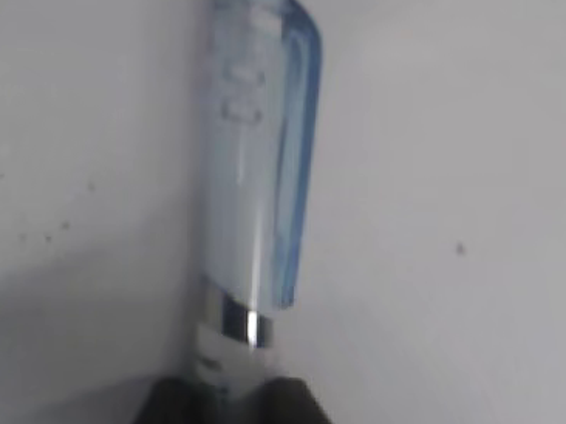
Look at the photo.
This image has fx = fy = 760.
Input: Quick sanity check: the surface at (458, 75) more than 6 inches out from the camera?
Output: no
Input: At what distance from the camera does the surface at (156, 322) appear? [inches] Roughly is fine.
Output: roughly 4 inches
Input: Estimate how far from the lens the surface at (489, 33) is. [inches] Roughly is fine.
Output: roughly 4 inches
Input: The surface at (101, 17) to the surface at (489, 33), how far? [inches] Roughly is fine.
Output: roughly 2 inches
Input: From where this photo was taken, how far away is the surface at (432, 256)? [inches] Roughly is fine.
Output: roughly 5 inches
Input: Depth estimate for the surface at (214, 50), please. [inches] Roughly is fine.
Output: roughly 4 inches
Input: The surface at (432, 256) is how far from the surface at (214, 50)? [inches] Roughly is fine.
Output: roughly 2 inches
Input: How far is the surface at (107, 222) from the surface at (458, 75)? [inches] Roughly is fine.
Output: roughly 2 inches
